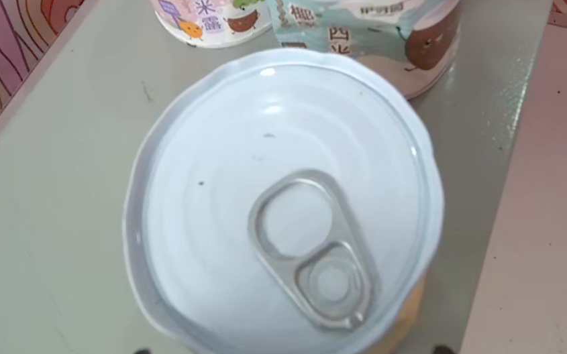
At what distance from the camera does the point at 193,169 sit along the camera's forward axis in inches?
4.64

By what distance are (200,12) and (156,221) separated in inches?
4.07

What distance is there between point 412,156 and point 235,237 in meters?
0.045

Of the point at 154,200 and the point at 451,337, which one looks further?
the point at 451,337

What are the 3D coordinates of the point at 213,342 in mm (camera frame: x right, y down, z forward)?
(-15, 31, 99)

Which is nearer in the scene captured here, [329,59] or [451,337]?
[329,59]

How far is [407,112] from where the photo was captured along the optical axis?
10.9cm

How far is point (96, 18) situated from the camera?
0.740 feet

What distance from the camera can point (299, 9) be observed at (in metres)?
0.137

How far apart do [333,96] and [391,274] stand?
0.143 ft

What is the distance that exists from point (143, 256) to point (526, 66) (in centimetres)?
15.3

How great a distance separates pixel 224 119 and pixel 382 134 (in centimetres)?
4.2

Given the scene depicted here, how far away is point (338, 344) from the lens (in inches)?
3.69

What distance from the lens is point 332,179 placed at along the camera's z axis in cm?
10.8

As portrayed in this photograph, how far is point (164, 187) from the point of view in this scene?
11.8 centimetres

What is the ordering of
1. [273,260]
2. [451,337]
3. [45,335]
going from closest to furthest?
1. [273,260]
2. [451,337]
3. [45,335]

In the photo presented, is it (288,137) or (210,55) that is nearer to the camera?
(288,137)

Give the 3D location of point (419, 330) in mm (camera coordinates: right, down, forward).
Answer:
(42, 44, 148)

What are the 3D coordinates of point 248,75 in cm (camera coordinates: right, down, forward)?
(-1.0, -2.7, 12.4)

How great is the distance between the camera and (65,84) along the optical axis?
214 mm

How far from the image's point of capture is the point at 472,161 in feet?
0.536

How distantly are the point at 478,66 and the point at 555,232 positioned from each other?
1.237 feet

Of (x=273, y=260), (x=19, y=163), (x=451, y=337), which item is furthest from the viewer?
(x=19, y=163)
